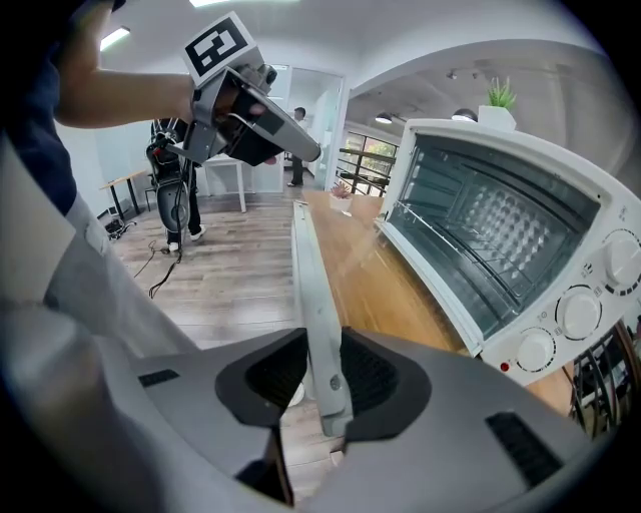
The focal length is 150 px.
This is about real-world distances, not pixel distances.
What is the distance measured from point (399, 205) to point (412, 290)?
0.204 meters

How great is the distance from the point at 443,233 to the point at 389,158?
168.5cm

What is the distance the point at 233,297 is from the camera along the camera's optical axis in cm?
96.5

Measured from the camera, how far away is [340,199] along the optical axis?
409mm

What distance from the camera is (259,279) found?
1.128 m

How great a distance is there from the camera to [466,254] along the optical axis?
0.300m

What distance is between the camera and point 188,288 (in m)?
0.926

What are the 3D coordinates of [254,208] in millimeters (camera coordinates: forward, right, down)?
(2051, -1030, -682)

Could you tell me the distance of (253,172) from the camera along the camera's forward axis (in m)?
2.366

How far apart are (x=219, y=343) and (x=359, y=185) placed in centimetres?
324.1

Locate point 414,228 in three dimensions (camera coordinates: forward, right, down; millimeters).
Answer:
(352, 227, -68)

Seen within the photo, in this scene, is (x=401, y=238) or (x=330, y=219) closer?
(x=401, y=238)

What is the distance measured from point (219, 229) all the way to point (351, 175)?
2.690m

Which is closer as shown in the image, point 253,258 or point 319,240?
point 319,240

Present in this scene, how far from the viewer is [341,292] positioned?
0.726 ft

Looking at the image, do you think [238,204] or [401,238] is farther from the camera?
[238,204]

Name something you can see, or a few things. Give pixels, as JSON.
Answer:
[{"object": "knobs", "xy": [580, 314]}, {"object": "white rail", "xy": [305, 271]}]

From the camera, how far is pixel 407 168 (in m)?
0.278
